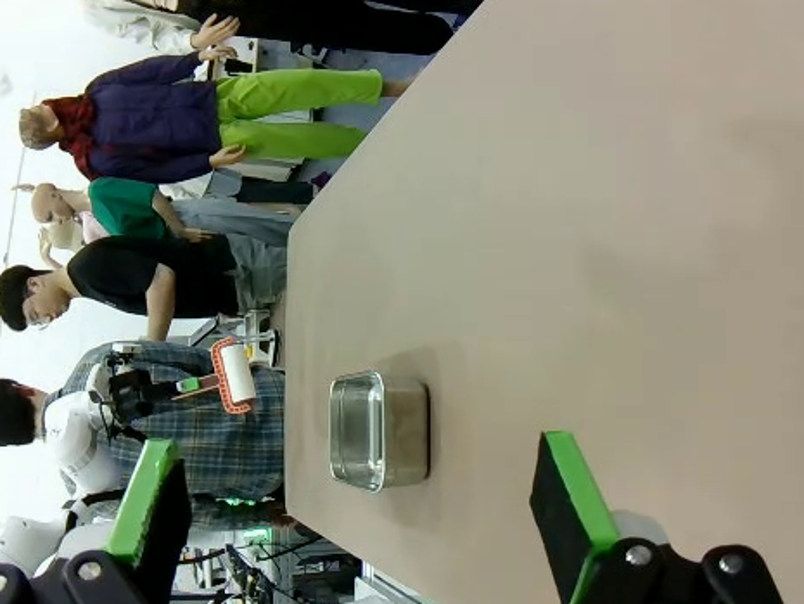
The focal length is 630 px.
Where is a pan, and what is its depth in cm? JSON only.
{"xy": [379, 430], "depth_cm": 62.6}
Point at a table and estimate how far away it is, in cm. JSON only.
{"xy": [644, 212], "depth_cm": 37.4}
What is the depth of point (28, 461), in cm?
431.3
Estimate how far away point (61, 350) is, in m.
4.522
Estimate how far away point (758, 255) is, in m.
0.287
